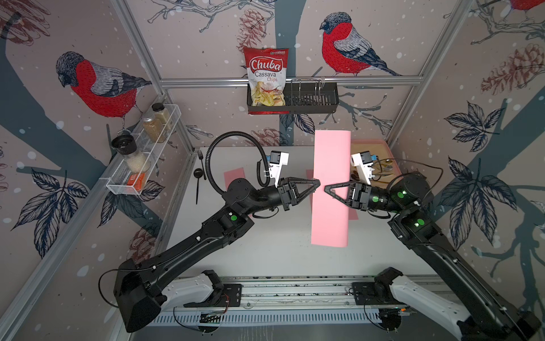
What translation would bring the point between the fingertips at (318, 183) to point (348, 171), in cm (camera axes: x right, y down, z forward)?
7.4, -3.2, -0.5
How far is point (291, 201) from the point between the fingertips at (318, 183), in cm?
8.4
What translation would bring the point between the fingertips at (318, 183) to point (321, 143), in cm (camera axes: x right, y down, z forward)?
0.7, -10.4, 0.2
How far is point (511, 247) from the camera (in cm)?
61.6
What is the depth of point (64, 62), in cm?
56.0
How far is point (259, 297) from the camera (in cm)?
75.0
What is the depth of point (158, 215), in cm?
95.9
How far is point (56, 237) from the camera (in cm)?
52.6
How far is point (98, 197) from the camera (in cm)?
60.3
